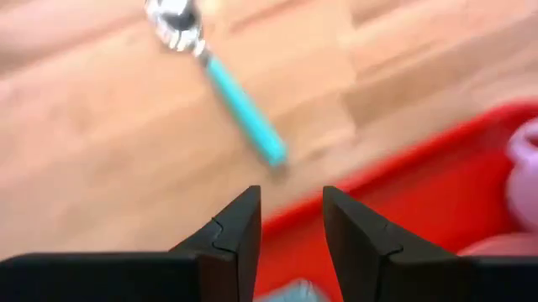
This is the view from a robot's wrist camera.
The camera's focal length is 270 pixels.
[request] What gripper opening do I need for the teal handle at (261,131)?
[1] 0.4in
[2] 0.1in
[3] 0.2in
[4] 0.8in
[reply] 4
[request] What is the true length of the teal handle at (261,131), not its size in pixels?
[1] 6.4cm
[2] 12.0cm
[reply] 2
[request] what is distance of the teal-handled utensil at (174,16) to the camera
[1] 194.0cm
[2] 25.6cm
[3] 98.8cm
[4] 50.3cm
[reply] 2
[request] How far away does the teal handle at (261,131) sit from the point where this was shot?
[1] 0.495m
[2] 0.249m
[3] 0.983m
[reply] 2
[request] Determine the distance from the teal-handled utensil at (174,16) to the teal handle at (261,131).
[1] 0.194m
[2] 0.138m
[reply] 2
